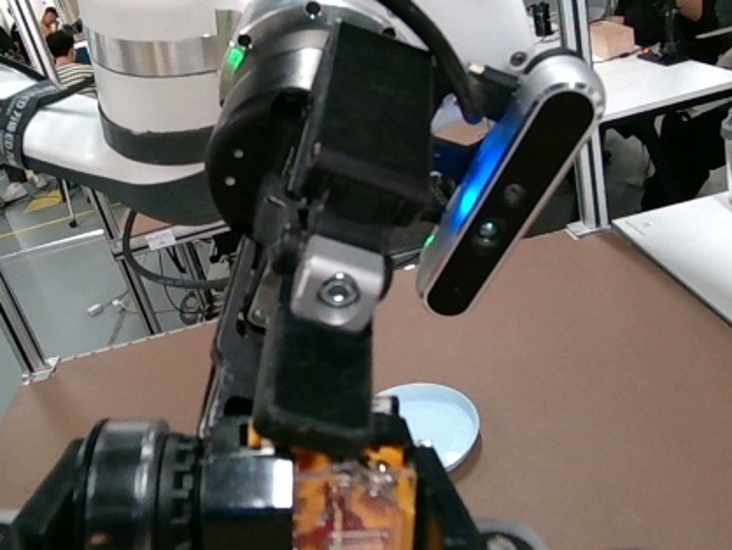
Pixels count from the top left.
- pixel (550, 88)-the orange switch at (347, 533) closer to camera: the orange switch at (347, 533)
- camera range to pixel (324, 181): 158 millimeters
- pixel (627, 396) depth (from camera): 934 millimeters
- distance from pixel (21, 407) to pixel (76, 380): 105 millimeters
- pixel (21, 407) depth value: 1223 millimeters
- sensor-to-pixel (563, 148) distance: 215 millimeters
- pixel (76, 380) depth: 1264 millimeters
